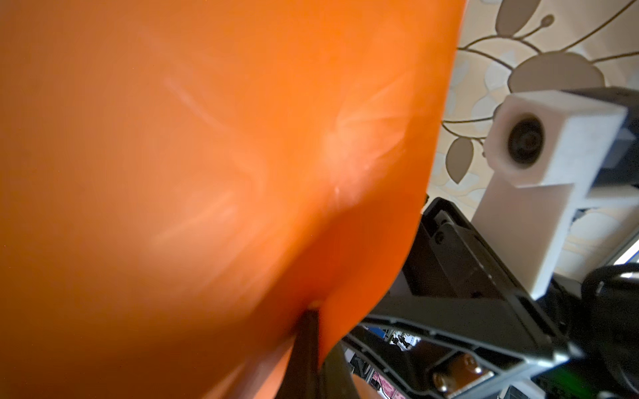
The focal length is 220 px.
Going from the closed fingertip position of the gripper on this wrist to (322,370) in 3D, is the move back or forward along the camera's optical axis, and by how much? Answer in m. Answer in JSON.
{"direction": "back", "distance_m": 0.030}

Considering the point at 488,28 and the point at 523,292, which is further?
the point at 488,28

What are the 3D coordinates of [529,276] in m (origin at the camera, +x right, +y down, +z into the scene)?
(0.106, 0.037, 0.112)

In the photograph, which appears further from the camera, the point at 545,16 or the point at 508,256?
the point at 545,16

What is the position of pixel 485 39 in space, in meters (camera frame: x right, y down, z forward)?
(0.331, -0.297, 0.441)

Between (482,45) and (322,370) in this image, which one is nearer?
(322,370)

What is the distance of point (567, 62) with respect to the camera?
39.1 centimetres

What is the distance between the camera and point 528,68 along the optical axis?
422mm

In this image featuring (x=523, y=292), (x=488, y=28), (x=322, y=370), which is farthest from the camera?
(x=488, y=28)

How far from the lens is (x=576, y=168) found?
99 mm

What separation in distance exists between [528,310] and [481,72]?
0.53 metres

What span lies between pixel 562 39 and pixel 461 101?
0.16 m

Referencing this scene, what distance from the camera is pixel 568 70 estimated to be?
0.39m

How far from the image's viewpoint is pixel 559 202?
0.10 m

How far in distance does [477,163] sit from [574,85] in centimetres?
19.2

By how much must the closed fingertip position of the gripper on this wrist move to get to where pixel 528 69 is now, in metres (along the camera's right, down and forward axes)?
(0.399, -0.280, 0.327)

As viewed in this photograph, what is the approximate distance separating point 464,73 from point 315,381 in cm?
60.5

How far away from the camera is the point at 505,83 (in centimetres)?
44.9

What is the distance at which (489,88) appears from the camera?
0.47 meters

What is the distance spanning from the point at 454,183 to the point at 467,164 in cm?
5.5

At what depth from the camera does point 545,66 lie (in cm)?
40.8

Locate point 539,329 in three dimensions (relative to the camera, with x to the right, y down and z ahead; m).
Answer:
(0.094, 0.052, 0.094)

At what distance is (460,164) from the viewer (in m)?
0.55

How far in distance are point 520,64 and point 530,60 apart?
0.045ft

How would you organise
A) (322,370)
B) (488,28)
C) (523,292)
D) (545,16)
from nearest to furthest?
1. (322,370)
2. (523,292)
3. (545,16)
4. (488,28)

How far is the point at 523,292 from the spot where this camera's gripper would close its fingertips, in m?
0.10
